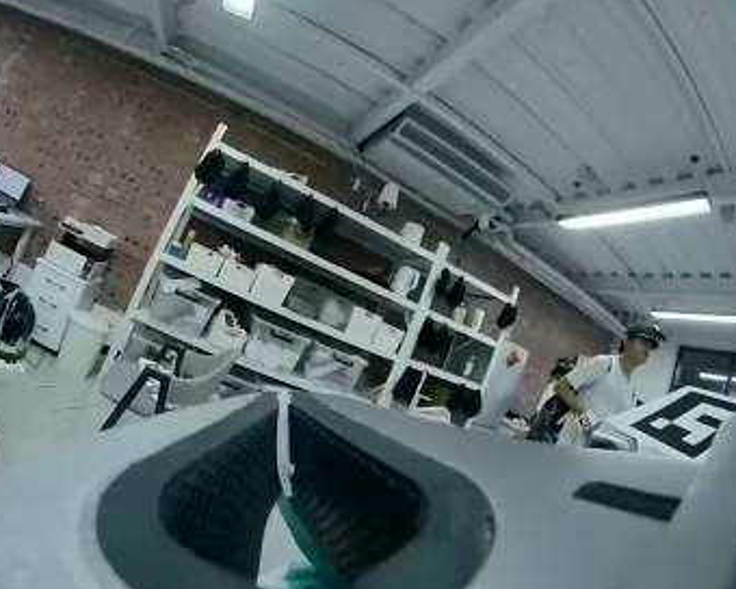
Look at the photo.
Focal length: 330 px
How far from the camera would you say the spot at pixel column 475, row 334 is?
3.0 meters
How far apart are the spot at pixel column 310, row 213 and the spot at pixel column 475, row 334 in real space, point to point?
1.8 meters
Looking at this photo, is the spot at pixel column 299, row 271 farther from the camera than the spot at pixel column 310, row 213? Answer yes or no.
yes
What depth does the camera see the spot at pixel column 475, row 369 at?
3.3 meters
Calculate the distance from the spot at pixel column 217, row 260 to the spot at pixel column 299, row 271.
0.9 meters
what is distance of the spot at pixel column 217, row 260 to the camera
2.0 meters
